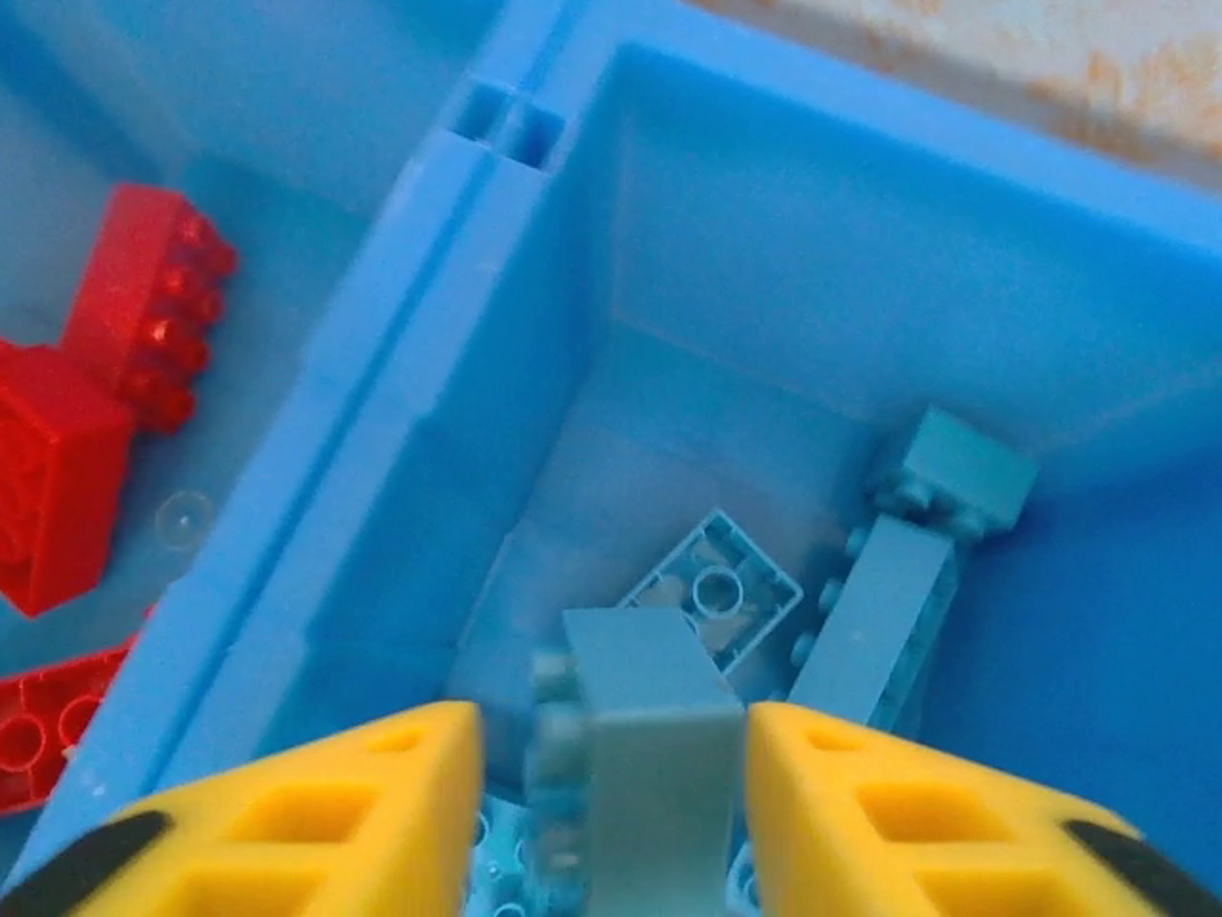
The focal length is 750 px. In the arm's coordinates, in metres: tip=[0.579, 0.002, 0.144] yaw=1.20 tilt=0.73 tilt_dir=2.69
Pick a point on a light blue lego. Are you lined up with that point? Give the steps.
Light blue lego: at (650, 747)
Where the gripper would land, going straight down: (611, 738)
Error right in the image ~ 0.005 m
Error up in the image ~ -0.001 m
Image right, in the arm's axes = (cos(yaw), sin(yaw)) = (cos(1.20), sin(1.20)) = (0.362, 0.932)
Image up, in the arm's axes = (-sin(yaw), cos(yaw)) = (-0.932, 0.362)
Move = error right * image right + error up * image up = 0.005 * (0.362, 0.932) + (-0.001) * (-0.932, 0.362) = (0.003, 0.004) m
New position = tip + move = (0.579, 0.002) + (0.003, 0.004) = (0.582, 0.006) m
Distance to move = sqrt(0.003**2 + 0.004**2) = 0.005 m
Lined up (within 0.02 m)? 0.005 < 0.02, so yes
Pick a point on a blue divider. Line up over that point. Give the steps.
Blue divider: at (384, 440)
Where the gripper would land, going straight down: (611, 738)
Error right in the image ~ -0.032 m
Error up in the image ~ 0.042 m
Image right, in the arm's axes = (cos(yaw), sin(yaw)) = (cos(1.20), sin(1.20)) = (0.362, 0.932)
Image up, in the arm's axes = (-sin(yaw), cos(yaw)) = (-0.932, 0.362)
Move = error right * image right + error up * image up = -0.032 * (0.362, 0.932) + 0.042 * (-0.932, 0.362) = (-0.051, -0.015) m
New position = tip + move = (0.579, 0.002) + (-0.051, -0.015) = (0.528, -0.013) m
Distance to move = sqrt((-0.051)**2 + (-0.015)**2) = 0.053 m
Already lined up (within 0.02 m)? 0.053 >= 0.02, so no
